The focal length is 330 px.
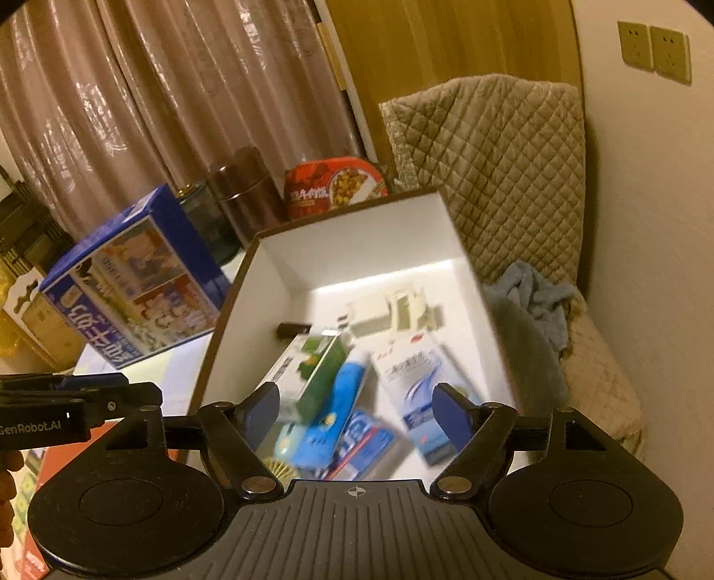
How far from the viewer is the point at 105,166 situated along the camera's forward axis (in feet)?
4.049

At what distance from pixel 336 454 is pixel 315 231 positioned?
10.69 inches

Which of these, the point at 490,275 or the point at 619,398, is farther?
the point at 490,275

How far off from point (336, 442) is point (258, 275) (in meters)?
0.232

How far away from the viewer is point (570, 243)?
2.114 feet

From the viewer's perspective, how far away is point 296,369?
0.327m

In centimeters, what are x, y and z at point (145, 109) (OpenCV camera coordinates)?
(-90.5, -86.0, 103.9)

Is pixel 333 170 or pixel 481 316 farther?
pixel 333 170

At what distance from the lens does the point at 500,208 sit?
61.3cm

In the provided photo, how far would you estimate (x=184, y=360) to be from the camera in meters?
0.474

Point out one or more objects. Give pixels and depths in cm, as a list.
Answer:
- white-lined box [250,304]: 37.6 cm
- blue printed carton [134,277]: 39.9 cm
- blue-and-white medicine box [420,384]: 28.7 cm
- green-and-white carton [313,373]: 31.7 cm
- white charger plug [368,312]: 39.0 cm
- grey cloth [531,295]: 60.7 cm

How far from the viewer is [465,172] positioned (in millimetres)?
558

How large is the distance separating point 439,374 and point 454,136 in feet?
1.490

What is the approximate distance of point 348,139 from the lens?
4.371 feet

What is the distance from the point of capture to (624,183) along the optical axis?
0.496 meters

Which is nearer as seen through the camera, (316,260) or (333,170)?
(316,260)

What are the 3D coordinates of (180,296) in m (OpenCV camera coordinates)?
(-0.254, -0.019, 0.439)

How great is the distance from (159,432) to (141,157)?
5.667 feet
